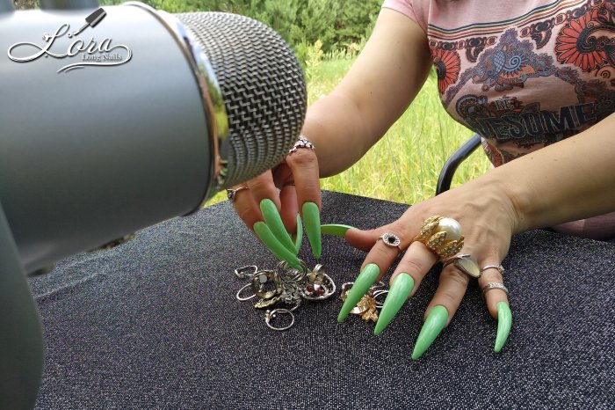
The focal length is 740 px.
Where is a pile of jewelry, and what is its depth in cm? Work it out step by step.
Position in the image: (284, 289)
Edge pixels: (237, 292), (335, 286)
Apparent size = sqrt((335 - 237)^2 + (292 - 286)^2) = 98 px
Physical size: about 8.7 cm
Depth = focal length * physical size / apparent size = 740 * 8.7 / 98 = 65.7 cm
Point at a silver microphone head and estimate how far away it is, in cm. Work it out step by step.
Position in the image: (250, 91)
Edge pixels: (235, 14), (266, 169)
Apparent size = sqrt((266 - 235)^2 + (169 - 14)^2) = 158 px
Physical size: about 9.0 cm
Depth = focal length * physical size / apparent size = 740 * 9.0 / 158 = 42.2 cm
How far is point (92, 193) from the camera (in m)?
0.385
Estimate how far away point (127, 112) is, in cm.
38.3
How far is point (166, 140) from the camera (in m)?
0.390
